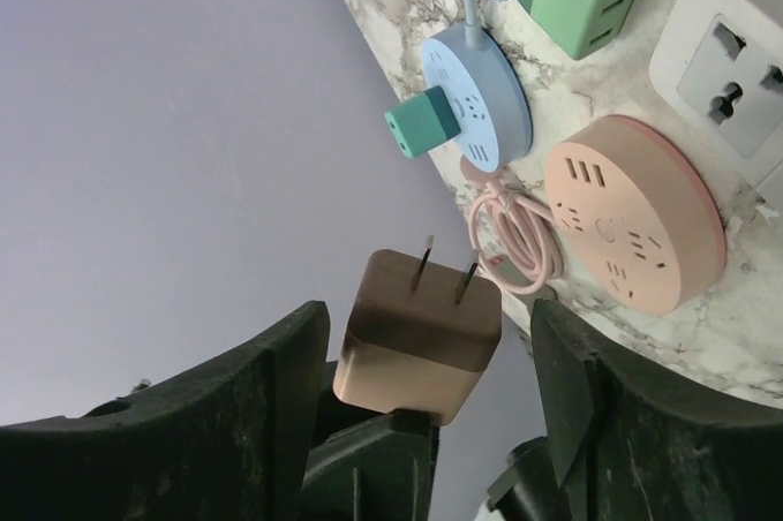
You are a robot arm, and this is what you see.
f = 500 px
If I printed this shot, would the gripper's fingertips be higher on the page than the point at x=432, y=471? yes
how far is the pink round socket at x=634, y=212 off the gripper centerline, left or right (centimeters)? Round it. 9 cm right
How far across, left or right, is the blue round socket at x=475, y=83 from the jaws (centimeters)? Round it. 2 cm right
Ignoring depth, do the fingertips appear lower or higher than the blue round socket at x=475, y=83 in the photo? lower
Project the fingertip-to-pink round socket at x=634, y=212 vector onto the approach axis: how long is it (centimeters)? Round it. 8 cm
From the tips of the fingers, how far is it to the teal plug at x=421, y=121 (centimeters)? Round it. 26 cm
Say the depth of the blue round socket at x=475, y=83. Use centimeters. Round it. 32 cm
